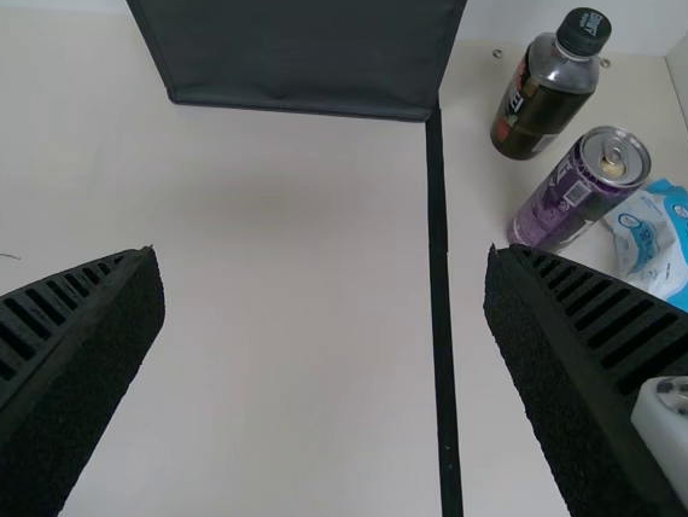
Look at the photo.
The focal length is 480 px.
<question>To crop this photo so the blue-white packet near [664, 247] stays in but the bottle near [554, 81] is cut off, which side should I trim from, right or left?</question>
<answer>left</answer>
<question>After rotating the frame by 180°, which direction from the blue-white packet near [664, 247], right or left, would you look to find the bottle near [554, 81]?</question>
<answer>right</answer>
<question>In pixel coordinates with the origin at the top-left and y increasing downward, which has the larger y value: the blue-white packet near [664, 247] or the bottle near [554, 81]?</question>
<answer>the blue-white packet</answer>
<question>In top-left-origin pixel coordinates, would checking whether the y of the bottle near [554, 81] exceeds the y of the blue-white packet near [664, 247] return true?</question>
<answer>no</answer>
